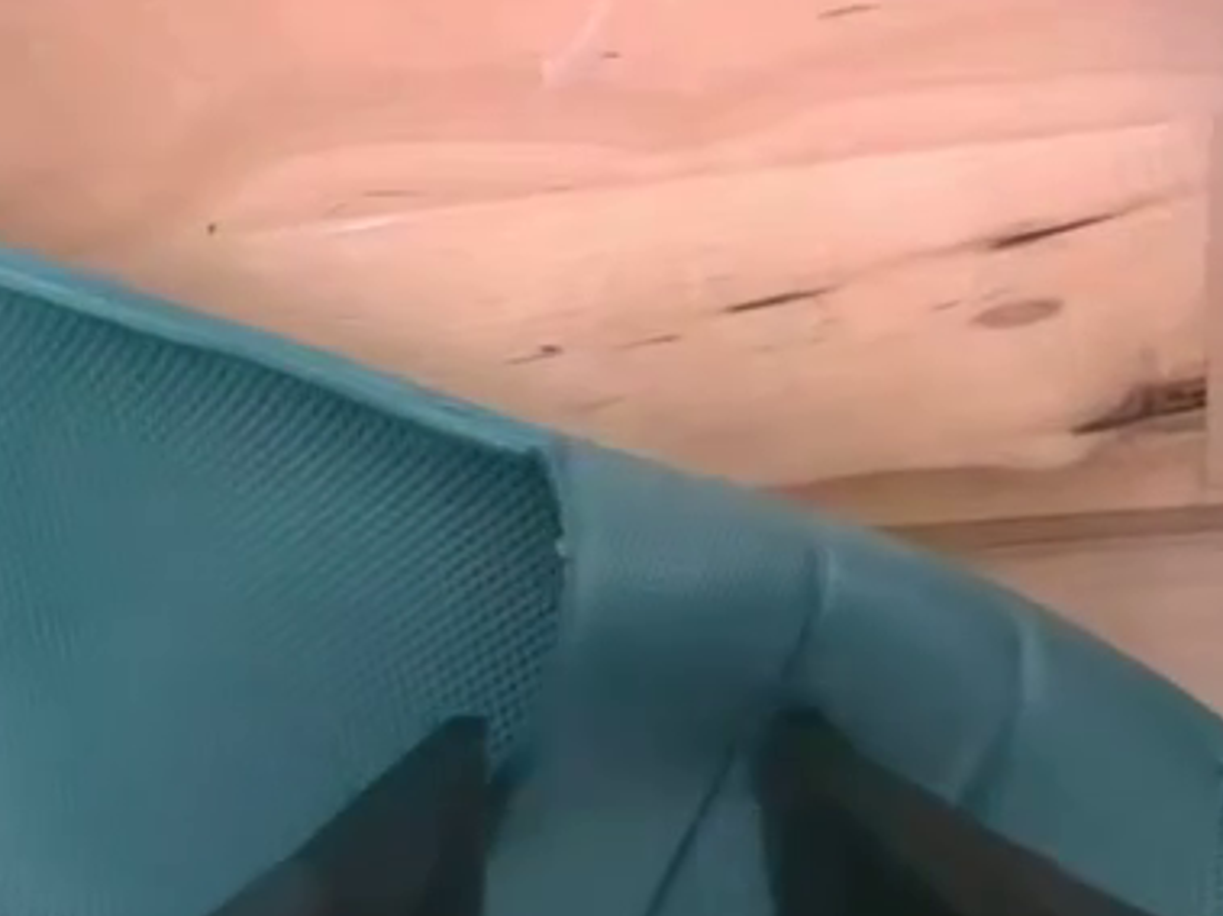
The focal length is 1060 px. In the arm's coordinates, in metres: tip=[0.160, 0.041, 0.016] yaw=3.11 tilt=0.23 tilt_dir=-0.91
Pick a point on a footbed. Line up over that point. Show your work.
Footbed: pixel (640, 711)
Where the gripper would land: (642, 742)
Gap right in the image ≈ 0.000 m
Gap up in the image ≈ 0.003 m
Image right, in the arm's axes = (cos(yaw), sin(yaw)) = (cos(3.11), sin(3.11)) = (-1.000, 0.032)
Image up, in the arm's axes = (-sin(yaw), cos(yaw)) = (-0.032, -1.000)
Move = gap right × image right + gap up × image up = 0.000 × (-1.000, 0.032) + 0.003 × (-0.032, -1.000) = (0.000, -0.003) m
Target = tip + move = (0.160, 0.041) + (0.000, -0.003) = (0.160, 0.038) m
Distance to move = √(0.000² + (-0.003)²) = 0.003 m
Lined up before moving (within 0.02 m)? 0.003 < 0.02, so yes
